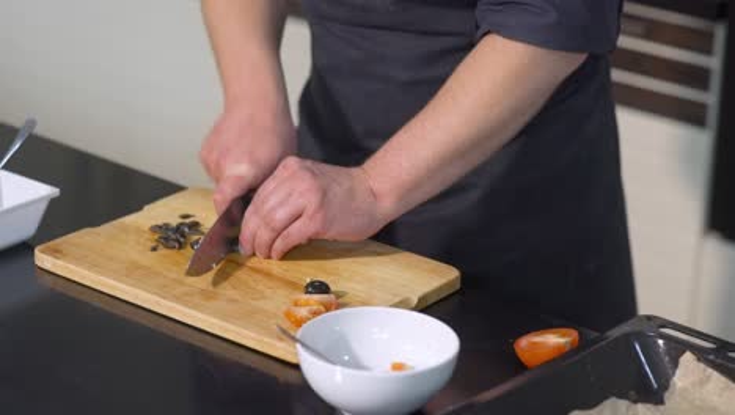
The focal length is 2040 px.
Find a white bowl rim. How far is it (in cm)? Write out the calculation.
Pixel: (387, 373)
Opposite edges: (297, 337), (459, 346)
Span in the image = sqrt((459 - 297)^2 + (346 - 337)^2) = 162 px
Actual span ≈ 15.9 cm
Depth = focal length * actual span / span in the image = 2040 * 15.9 / 162 = 200.2 cm
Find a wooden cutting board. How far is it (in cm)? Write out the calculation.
Pixel: (237, 277)
Opposite edges: (36, 258), (454, 290)
Span in the image = sqrt((454 - 36)^2 + (290 - 258)^2) = 419 px
Actual span ≈ 47.2 cm
Depth = focal length * actual span / span in the image = 2040 * 47.2 / 419 = 229.8 cm
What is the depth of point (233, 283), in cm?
228.1
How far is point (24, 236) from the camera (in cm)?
240.0
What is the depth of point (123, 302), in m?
2.27
